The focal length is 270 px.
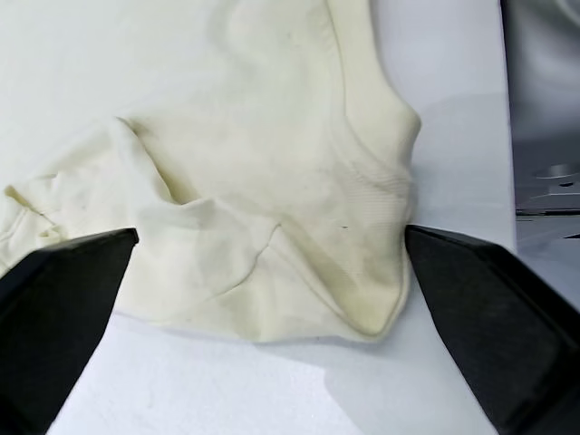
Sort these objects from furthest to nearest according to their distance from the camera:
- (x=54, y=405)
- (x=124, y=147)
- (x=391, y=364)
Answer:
1. (x=124, y=147)
2. (x=391, y=364)
3. (x=54, y=405)

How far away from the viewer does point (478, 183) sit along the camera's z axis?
103mm

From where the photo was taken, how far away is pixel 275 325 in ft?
0.35

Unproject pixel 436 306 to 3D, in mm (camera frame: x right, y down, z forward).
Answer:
(42, 22, 79)

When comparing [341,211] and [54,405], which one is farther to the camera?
[341,211]

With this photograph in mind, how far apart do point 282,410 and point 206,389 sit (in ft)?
0.11

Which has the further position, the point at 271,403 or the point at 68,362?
the point at 271,403

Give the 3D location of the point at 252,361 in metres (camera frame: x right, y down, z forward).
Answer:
(-0.015, 0.054, 0.113)

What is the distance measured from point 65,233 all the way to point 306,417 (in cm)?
16.7

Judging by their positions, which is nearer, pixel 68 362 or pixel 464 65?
pixel 68 362

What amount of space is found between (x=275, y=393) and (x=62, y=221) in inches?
6.33

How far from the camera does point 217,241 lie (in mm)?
121

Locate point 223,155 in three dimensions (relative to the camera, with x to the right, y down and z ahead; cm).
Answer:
(-3.4, -3.8, 14.1)

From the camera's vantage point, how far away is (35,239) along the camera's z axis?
6.65 inches

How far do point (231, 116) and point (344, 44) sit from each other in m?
0.06

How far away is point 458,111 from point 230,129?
0.336 feet

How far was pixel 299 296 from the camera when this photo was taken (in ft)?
0.34

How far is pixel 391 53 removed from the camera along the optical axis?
0.12 meters

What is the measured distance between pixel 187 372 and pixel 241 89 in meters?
0.14

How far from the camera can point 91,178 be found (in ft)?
0.55

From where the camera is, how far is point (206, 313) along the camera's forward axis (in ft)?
0.39

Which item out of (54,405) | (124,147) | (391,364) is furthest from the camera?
(124,147)

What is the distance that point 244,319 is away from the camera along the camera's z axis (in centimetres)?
11.4
